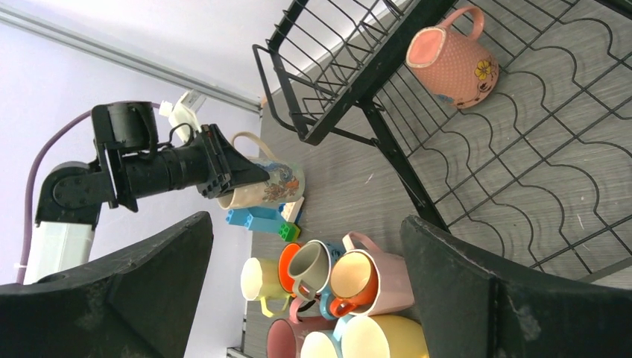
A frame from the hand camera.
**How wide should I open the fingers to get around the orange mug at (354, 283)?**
2.5 in

